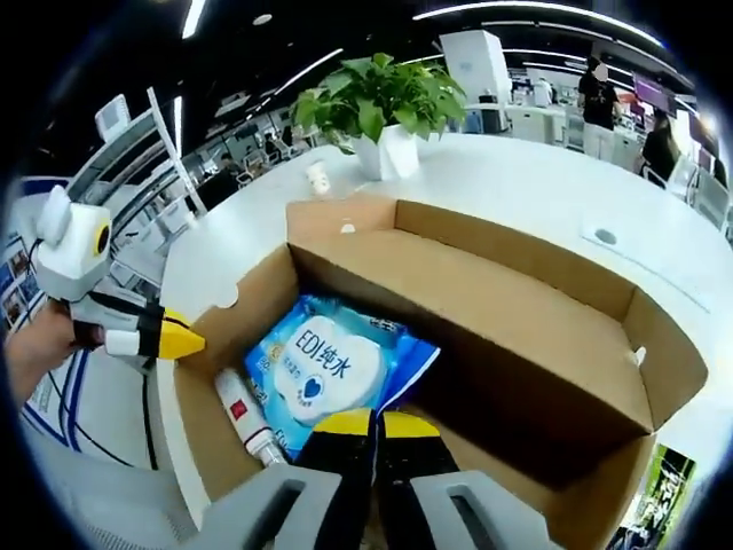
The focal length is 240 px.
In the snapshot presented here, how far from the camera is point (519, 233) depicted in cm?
19.9

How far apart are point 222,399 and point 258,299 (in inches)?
4.01

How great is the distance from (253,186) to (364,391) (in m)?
1.33

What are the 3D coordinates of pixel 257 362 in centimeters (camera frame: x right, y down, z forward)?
(-10.8, 6.1, 19.5)

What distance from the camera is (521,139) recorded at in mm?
2038

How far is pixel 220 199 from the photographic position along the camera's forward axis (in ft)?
6.47

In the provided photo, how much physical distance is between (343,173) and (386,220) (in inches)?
18.75

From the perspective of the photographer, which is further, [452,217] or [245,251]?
[245,251]

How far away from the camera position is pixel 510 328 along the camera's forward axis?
0.11 meters

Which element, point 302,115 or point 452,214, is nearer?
point 452,214

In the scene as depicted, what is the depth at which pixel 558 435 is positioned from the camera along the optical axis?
90 millimetres

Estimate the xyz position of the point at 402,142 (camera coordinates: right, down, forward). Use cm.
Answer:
(5.7, -33.1, 45.0)

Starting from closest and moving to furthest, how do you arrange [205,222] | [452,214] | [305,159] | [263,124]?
[452,214] → [205,222] → [305,159] → [263,124]

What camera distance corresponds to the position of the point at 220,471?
0.10m

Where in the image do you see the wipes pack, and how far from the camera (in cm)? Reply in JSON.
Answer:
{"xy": [326, 374], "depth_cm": 14.2}

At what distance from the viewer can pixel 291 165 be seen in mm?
1150

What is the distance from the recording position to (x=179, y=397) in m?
0.12

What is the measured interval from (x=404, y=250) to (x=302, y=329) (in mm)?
117
